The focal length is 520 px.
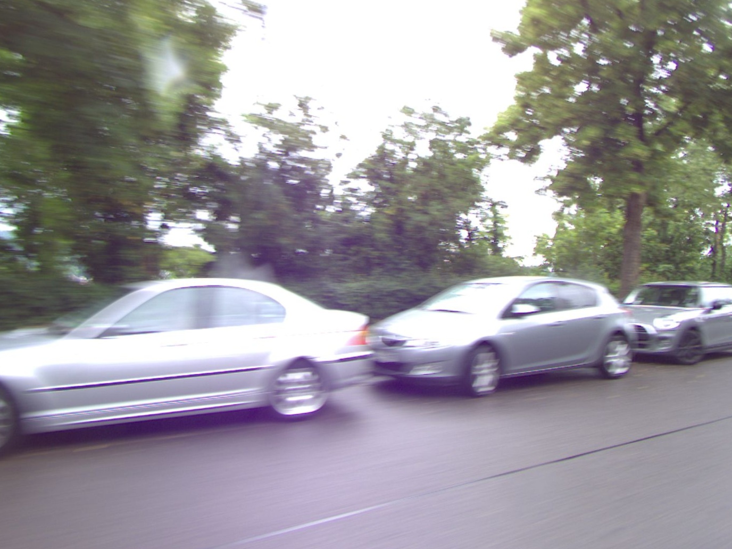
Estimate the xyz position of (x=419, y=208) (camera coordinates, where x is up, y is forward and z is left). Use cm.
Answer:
(191, 1582, -159)

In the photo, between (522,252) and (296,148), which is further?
(522,252)

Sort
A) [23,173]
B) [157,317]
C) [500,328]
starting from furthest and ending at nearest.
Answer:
[23,173] > [500,328] > [157,317]

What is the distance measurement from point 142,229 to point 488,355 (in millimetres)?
8062

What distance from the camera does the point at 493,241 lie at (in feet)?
88.8

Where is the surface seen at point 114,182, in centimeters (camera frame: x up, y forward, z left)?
(171, 976, 486)

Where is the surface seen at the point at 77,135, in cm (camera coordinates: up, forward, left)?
(199, 748, 430)

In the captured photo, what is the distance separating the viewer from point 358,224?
16370 mm

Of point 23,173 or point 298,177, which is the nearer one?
point 23,173

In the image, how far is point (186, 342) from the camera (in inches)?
186

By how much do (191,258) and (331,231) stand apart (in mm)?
4107

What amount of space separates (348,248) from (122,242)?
764 cm

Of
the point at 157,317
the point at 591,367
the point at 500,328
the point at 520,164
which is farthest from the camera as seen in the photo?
the point at 520,164

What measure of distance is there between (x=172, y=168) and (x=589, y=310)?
28.3 feet

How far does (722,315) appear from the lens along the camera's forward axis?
10495 millimetres

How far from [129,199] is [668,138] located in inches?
544

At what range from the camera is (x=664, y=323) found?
9.42 meters

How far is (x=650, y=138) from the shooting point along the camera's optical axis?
525 inches

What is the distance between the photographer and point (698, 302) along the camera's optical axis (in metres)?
10.2

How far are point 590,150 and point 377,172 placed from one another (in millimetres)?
6429

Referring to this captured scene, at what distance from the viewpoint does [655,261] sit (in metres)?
22.9

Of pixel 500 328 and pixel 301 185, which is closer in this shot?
pixel 500 328

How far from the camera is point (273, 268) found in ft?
44.1
